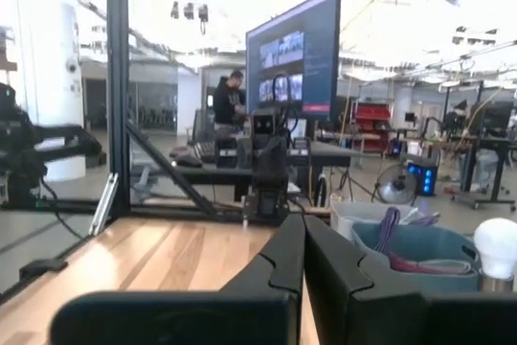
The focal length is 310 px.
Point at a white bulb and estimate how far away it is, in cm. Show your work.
Pixel: (499, 238)
Edges: (494, 219), (511, 276)
Apparent size = √((511 - 494)² + (276 - 219)²) = 59 px
Actual size ≈ 7.4 cm
Depth = focal length · actual size / apparent size = 310 · 7.4 / 59 = 38.9 cm
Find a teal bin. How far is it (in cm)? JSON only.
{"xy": [420, 243], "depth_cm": 59.4}
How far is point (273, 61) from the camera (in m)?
1.278
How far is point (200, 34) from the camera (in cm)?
471.9
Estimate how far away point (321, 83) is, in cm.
104.0
